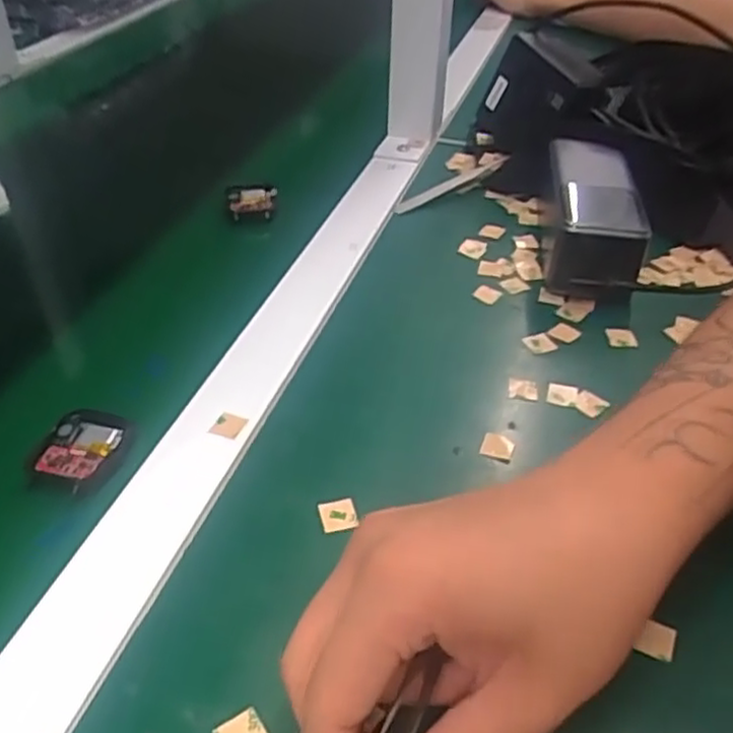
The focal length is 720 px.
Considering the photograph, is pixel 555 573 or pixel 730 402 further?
pixel 730 402

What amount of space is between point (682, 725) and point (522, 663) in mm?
95

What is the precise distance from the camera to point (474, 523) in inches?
8.59

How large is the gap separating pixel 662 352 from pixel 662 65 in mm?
280

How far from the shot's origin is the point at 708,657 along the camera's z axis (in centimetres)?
27.3

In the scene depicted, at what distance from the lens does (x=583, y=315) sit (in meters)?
0.440

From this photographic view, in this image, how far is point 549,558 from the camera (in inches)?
8.26

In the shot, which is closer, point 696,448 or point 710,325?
point 696,448

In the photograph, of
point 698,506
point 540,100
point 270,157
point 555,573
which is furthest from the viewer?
point 270,157

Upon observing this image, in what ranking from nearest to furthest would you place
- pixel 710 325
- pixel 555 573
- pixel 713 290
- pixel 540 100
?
1. pixel 555 573
2. pixel 710 325
3. pixel 713 290
4. pixel 540 100

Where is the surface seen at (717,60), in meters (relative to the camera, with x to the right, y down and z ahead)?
(0.277, -0.242, 0.569)

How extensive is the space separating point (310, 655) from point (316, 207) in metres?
1.562

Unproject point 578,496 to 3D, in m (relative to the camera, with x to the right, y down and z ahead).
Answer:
(0.068, 0.042, 0.230)

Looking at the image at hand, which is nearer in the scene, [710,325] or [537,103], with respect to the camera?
[710,325]

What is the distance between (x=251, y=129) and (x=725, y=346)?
136.7 cm

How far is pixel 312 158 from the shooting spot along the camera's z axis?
161.5cm

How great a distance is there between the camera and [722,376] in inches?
10.92

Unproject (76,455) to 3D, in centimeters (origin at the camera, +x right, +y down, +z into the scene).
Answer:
(-13.5, 4.2, 33.7)

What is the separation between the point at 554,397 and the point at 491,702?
203mm

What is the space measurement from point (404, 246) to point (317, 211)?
1.275m

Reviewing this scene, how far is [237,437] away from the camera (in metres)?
0.349

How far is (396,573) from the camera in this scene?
7.82 inches

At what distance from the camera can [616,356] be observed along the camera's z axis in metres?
0.418
